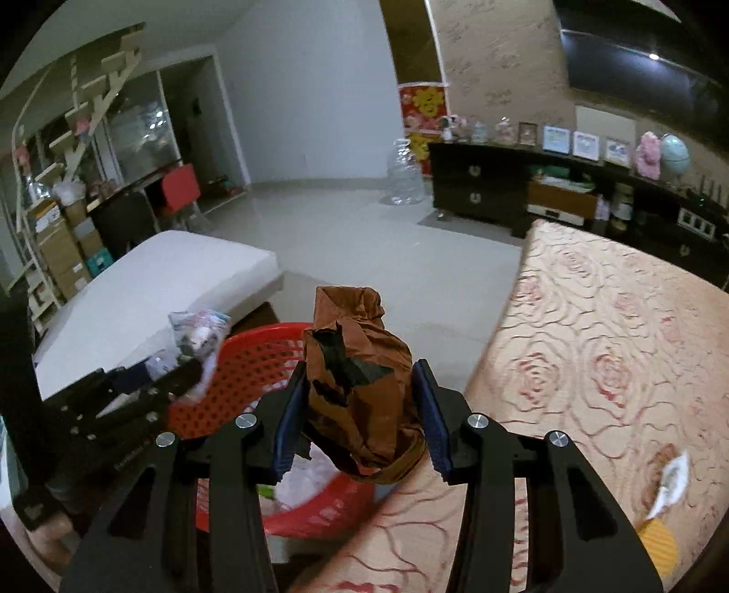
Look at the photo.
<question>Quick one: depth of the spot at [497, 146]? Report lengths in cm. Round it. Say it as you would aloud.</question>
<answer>one hundred two centimetres</answer>
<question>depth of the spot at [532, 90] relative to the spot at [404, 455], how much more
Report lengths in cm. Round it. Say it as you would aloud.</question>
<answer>eighty-nine centimetres</answer>
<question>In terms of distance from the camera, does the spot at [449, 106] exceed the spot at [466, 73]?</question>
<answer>yep</answer>
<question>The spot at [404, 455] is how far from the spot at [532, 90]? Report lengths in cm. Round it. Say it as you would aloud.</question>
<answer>one hundred seventy-five centimetres</answer>
